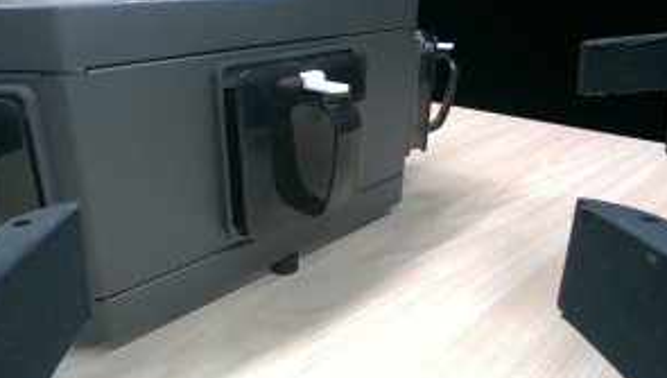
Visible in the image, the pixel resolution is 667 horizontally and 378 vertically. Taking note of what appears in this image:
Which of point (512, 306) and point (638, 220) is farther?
point (512, 306)

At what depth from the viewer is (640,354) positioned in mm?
83

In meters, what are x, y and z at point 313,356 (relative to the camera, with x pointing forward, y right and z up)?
(0.198, -0.009, -0.067)

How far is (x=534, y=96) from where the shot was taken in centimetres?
100.6

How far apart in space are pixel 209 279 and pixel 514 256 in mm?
168

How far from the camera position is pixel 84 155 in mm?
158

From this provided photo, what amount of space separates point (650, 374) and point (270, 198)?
0.524ft

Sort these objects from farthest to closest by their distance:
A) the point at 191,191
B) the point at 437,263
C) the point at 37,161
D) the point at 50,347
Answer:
the point at 437,263 > the point at 191,191 > the point at 37,161 > the point at 50,347

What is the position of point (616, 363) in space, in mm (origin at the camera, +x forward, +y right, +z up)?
(89, 47, -29)

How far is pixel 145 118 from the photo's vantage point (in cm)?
17.2

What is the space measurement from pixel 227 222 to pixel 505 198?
8.76 inches

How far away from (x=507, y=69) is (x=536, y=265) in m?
0.838

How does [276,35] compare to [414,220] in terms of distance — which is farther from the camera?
[414,220]

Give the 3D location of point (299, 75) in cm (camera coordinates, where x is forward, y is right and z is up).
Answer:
(20.8, -1.5, 4.8)

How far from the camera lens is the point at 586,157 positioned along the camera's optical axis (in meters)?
0.461

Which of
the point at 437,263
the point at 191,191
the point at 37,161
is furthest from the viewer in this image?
the point at 437,263

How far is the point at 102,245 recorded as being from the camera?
17.3 centimetres

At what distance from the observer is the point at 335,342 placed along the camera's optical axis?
0.206 meters

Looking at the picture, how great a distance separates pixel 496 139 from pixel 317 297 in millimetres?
340

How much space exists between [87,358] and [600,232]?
0.185 m

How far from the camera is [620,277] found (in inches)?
3.37

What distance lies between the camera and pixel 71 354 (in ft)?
0.617
